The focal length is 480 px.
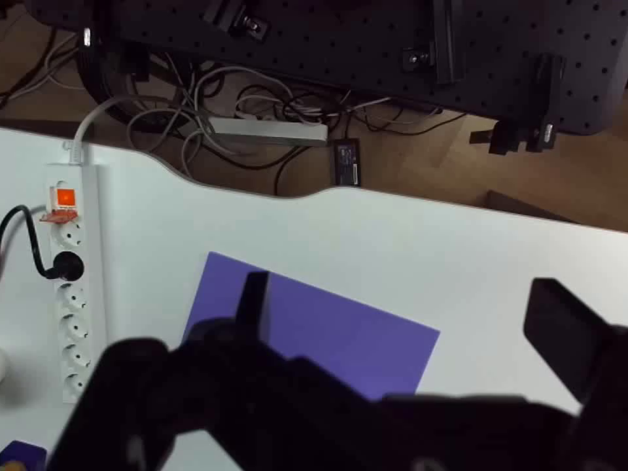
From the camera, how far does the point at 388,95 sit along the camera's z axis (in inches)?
22.94

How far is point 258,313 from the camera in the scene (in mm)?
129

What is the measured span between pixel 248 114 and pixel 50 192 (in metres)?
0.88

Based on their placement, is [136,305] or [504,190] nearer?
[136,305]

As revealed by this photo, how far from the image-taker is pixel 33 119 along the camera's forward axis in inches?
57.37

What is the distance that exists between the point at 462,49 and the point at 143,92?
1098mm

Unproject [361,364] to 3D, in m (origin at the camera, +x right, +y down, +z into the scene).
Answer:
(0.064, 0.176, 0.653)

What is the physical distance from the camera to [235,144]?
1450 mm

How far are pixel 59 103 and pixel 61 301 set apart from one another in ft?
3.45

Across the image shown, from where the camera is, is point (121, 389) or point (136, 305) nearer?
point (121, 389)

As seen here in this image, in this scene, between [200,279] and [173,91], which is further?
[173,91]

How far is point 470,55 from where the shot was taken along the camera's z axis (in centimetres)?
56.1

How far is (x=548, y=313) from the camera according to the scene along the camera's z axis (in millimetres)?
147

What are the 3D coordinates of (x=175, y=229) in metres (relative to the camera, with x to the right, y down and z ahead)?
(-0.183, -0.007, 0.634)

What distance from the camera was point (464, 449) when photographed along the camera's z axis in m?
0.08

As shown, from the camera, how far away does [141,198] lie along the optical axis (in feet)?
2.06

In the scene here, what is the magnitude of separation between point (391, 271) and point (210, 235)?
243mm

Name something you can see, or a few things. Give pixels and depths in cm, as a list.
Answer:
- table (478, 262): 62.8 cm
